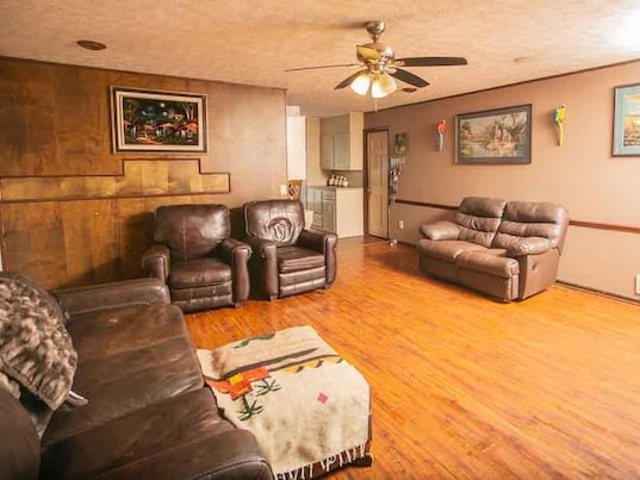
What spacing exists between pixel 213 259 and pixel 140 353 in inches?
91.2

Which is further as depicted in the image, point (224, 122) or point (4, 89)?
point (224, 122)

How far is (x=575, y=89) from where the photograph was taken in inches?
172

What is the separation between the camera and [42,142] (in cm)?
423

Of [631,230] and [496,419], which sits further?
[631,230]

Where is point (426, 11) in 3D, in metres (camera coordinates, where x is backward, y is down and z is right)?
(-2.72, -1.47, 0.68)

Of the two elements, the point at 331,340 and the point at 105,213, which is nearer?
the point at 331,340

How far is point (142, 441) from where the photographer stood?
1406 millimetres

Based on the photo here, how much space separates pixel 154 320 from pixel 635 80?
180 inches

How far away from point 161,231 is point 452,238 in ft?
10.9

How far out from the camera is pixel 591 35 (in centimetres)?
317

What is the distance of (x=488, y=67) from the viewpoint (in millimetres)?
4175

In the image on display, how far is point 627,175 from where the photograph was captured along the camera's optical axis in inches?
159

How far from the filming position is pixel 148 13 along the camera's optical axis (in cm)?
279

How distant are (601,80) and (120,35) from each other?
436 centimetres

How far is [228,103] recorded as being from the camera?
5.01m

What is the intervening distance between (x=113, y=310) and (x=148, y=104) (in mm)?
2717

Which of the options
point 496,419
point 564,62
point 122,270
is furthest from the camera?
point 122,270

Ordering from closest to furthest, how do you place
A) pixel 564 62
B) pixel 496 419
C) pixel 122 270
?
pixel 496 419 → pixel 564 62 → pixel 122 270

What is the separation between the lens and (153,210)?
4.78 metres

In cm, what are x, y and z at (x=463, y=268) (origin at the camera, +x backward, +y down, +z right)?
(-448, 30, 152)

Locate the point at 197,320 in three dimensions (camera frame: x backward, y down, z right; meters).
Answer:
(-3.80, 0.71, -1.08)

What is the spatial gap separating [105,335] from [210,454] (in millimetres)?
1377
